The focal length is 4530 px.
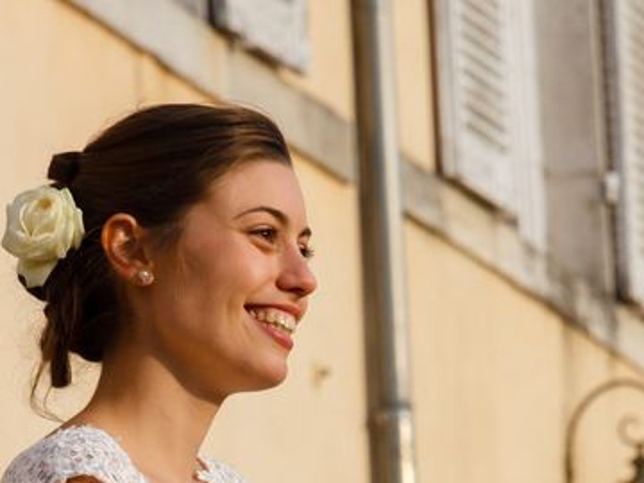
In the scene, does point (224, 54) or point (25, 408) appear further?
point (224, 54)

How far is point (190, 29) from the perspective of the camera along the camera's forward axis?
11522 millimetres

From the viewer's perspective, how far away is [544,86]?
1629cm

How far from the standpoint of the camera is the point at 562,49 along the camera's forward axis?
16.4 m

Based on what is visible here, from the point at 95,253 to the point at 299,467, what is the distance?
266 inches

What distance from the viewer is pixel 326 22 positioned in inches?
510

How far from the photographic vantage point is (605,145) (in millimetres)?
16276

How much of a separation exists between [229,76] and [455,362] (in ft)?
7.44

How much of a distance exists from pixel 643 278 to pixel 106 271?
11.1 meters

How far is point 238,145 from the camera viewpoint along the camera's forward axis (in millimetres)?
5295

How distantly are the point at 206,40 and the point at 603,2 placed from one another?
16.2 feet

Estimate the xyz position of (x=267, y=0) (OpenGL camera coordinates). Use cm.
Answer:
(-15, 64, -1212)

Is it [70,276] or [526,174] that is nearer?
[70,276]

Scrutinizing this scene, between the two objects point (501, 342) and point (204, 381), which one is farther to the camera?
point (501, 342)

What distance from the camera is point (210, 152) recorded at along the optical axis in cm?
529

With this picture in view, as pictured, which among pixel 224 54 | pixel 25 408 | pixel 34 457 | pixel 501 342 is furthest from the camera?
pixel 501 342

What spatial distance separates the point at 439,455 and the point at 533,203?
2145 mm

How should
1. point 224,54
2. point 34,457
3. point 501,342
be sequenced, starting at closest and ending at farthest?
1. point 34,457
2. point 224,54
3. point 501,342

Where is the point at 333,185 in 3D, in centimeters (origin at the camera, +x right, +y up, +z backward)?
(3, 16, -1268)

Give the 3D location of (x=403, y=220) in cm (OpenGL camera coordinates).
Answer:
(24, 6, -1322)

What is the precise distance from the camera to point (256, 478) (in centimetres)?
1157

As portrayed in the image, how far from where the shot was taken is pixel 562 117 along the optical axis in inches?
641

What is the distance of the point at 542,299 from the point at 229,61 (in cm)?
335
